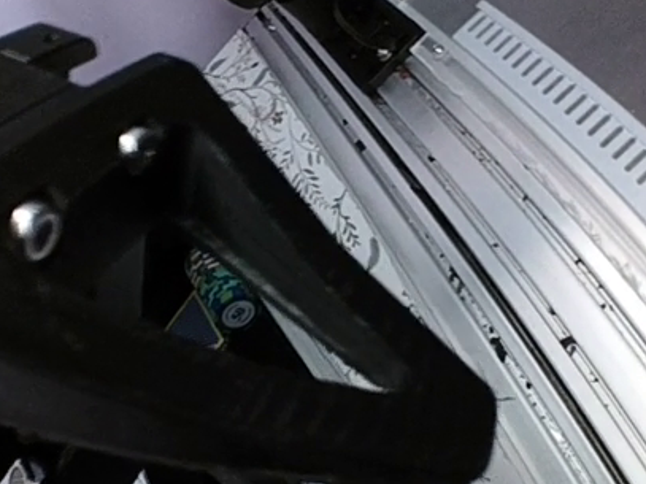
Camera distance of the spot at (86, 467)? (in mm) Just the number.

111

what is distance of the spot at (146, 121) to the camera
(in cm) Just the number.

7.4

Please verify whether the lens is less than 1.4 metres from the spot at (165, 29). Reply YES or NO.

YES.

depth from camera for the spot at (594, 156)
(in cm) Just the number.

28.3

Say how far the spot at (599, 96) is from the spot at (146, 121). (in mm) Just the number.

298

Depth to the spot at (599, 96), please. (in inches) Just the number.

11.4

